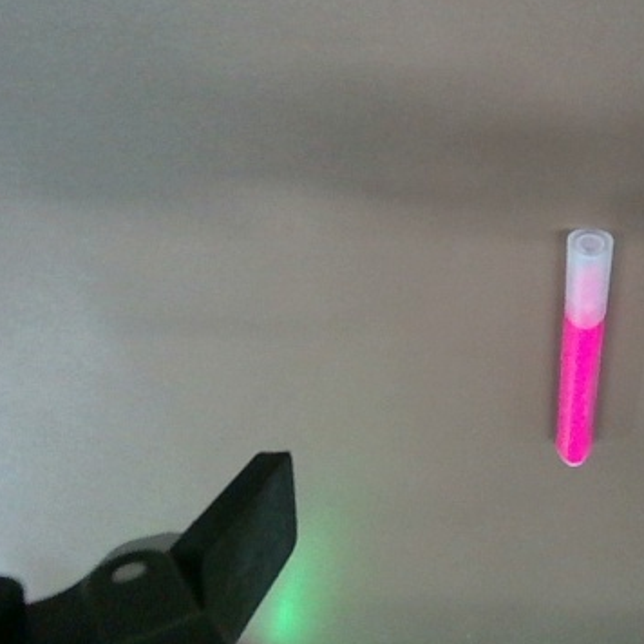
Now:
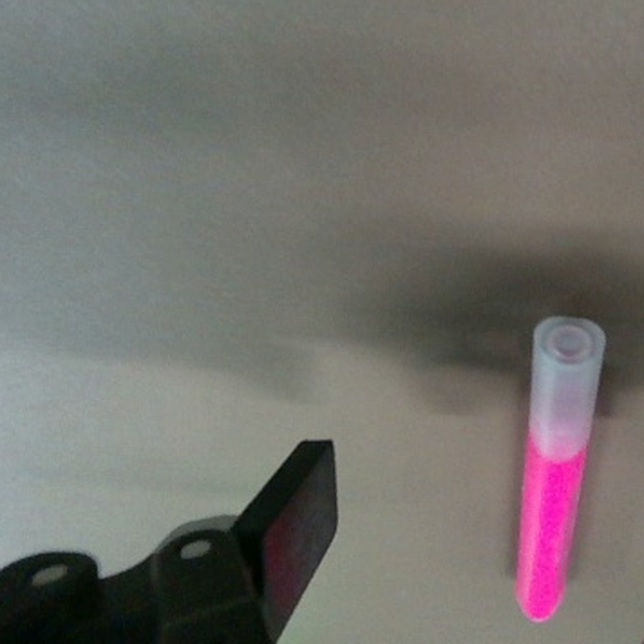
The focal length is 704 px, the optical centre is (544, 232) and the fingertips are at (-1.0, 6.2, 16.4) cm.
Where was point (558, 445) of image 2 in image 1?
[586, 317]
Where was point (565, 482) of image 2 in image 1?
[591, 343]
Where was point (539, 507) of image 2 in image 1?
[573, 367]
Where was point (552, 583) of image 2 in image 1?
[583, 431]
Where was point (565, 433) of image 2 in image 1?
[590, 307]
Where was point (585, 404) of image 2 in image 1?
[603, 284]
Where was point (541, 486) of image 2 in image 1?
[573, 350]
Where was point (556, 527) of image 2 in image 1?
[585, 382]
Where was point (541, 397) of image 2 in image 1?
[573, 282]
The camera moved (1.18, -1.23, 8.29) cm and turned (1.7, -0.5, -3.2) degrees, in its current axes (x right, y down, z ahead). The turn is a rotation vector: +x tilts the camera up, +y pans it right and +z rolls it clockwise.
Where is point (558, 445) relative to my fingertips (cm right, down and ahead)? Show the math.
Match in image 1: (586, 317)
Lens distortion: small
Corrected for the turn = (586, 317) rotated by (-1.7, 0.5, 3.2) degrees = (587, 341)
Parallax in y = 341 − 445 = -104 px
Pixels from centre = 341 − 232 = 109 px
Depth = (focal length × move down − pixels from centre × move ahead) ÷ parallax = (704 × (-1.23) − 109 × 8.29) ÷ (-104) = (-865.92 − 903.61) ÷ (-104) = -1769.53 ÷ (-104) = 17.0 cm
Right of the camera = (x − centre x) × depth ÷ focal length = (558 − 544) × 17.0 ÷ 704 = 0.3 cm
Down from the camera = (y − centre y) × depth ÷ focal length = (445 − 232) × 17.0 ÷ 704 = 5.1 cm
Offset = (right, down, depth) − fingertips = (0.3, 5.1, 17.0) − (-1.0, 6.2, 16.4) = (1.3, -1.1, 0.6) cm
Between the fingers? maybe
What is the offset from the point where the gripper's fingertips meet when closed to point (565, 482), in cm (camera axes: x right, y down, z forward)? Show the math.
Match in image 1: (591, 343)
Lens distortion: small
Corrected for the turn = (591, 343) rotated by (-1.7, 0.5, 3.2) degrees = (591, 367)
Parallax in y = 367 − 482 = -115 px
Pixels from centre = 367 − 232 = 135 px
Depth = (focal length × move down − pixels from centre × move ahead) ÷ parallax = (704 × (-1.23) − 135 × 8.29) ÷ (-115) = (-865.92 − 1119.15) ÷ (-115) = -1985.07 ÷ (-115) = 17.3 cm
Right of the camera = (x − centre x) × depth ÷ focal length = (565 − 544) × 17.3 ÷ 704 = 0.5 cm
Down from the camera = (y − centre y) × depth ÷ focal length = (482 − 232) × 17.3 ÷ 704 = 6.1 cm
Offset = (right, down, depth) − fingertips = (0.5, 6.1, 17.3) − (-1.0, 6.2, 16.4) = (1.5, -0.1, 0.9) cm
Between the fingers? maybe
